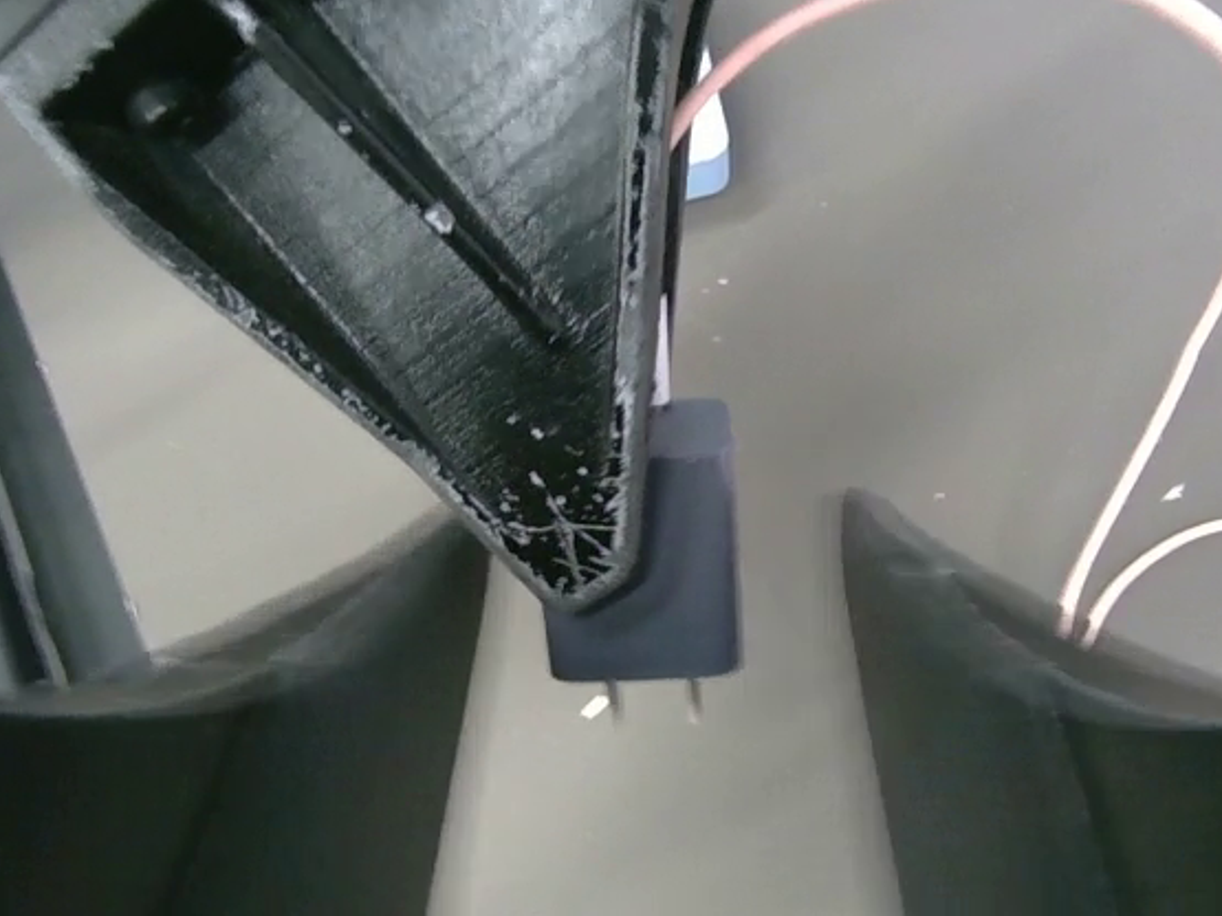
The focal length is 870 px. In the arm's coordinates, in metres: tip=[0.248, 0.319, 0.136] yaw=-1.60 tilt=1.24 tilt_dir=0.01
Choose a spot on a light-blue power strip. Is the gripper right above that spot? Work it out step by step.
Light-blue power strip: pixel (710, 146)
Spot straight below the gripper: (665, 511)
Gap right in the image ≈ 0.004 m
Gap up in the image ≈ 0.142 m
Image right, in the arm's axes = (cos(yaw), sin(yaw)) = (cos(-1.60), sin(-1.60)) = (-0.029, -1.000)
Image up, in the arm's axes = (-sin(yaw), cos(yaw)) = (1.000, -0.029)
Move = gap right · image right + gap up · image up = 0.004 · (-0.029, -1.000) + 0.142 · (1.000, -0.029) = (0.142, -0.008) m
Target = tip + move = (0.248, 0.319) + (0.142, -0.008) = (0.390, 0.311) m
Distance to move = √(0.142² + (-0.008)²) = 0.142 m
Lined up (within 0.02 m)? 0.142 ≥ 0.02, so no
